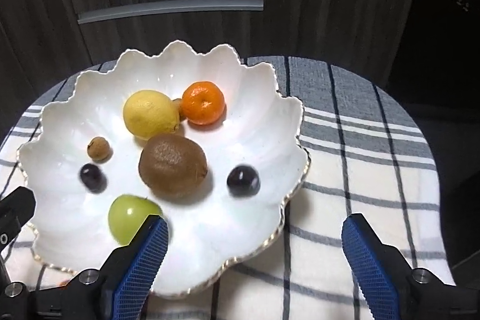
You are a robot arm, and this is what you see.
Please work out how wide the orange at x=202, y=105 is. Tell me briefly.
Around 4.7 cm across.
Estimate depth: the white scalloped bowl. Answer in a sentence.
That's 24.2 cm.
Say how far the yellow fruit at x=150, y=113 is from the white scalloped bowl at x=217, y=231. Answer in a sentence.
I get 13.2 cm.
